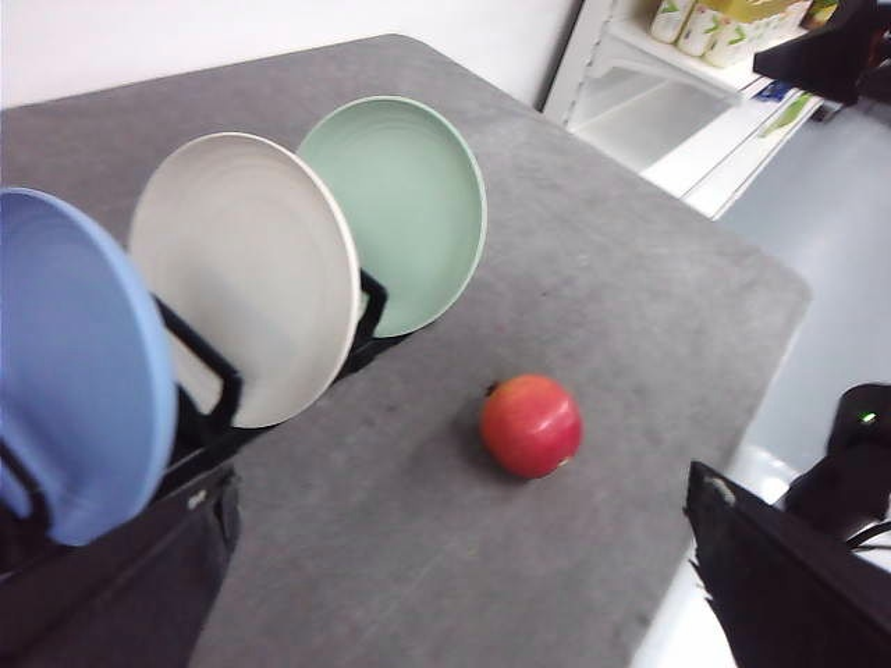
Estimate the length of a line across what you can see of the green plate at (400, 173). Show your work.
Real span ≈ 19.5 cm
Edge pixels: (362, 99), (450, 305)
Apparent span = √((450 − 362)² + (305 − 99)²) = 224 px
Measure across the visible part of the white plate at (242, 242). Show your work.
Real span ≈ 19.8 cm
Edge pixels: (182, 148), (329, 384)
Apparent span = √((329 − 182)² + (384 − 148)²) = 278 px
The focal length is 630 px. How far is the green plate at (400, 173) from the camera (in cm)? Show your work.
Depth = focal length × real span ÷ apparent span = 630 × 19.5 ÷ 224 = 54.8 cm
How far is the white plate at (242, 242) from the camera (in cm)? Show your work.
Depth = focal length × real span ÷ apparent span = 630 × 19.8 ÷ 278 = 44.9 cm
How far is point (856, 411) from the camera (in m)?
0.50
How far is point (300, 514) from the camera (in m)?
0.45
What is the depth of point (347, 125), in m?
0.56
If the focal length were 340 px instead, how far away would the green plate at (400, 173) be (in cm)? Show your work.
Depth = focal length × real span ÷ apparent span = 340 × 19.5 ÷ 224 = 29.6 cm
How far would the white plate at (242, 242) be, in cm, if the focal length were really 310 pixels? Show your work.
Depth = focal length × real span ÷ apparent span = 310 × 19.8 ÷ 278 = 22.1 cm
